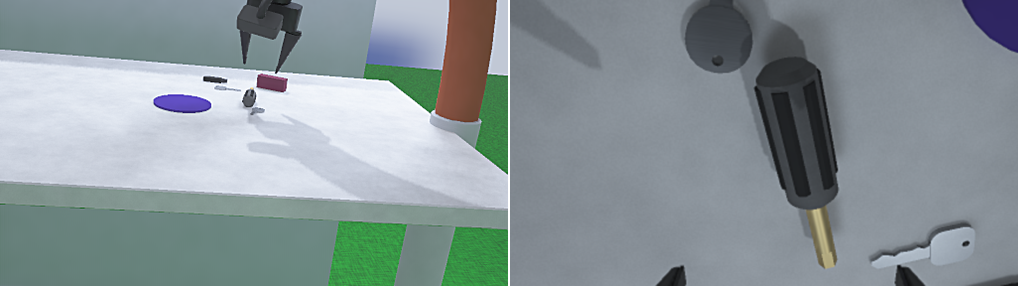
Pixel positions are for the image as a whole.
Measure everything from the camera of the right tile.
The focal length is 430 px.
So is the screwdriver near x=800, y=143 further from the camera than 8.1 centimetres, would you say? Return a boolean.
true
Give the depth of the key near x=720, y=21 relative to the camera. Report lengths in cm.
approximately 14 centimetres
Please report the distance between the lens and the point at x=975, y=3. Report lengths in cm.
approximately 15 centimetres
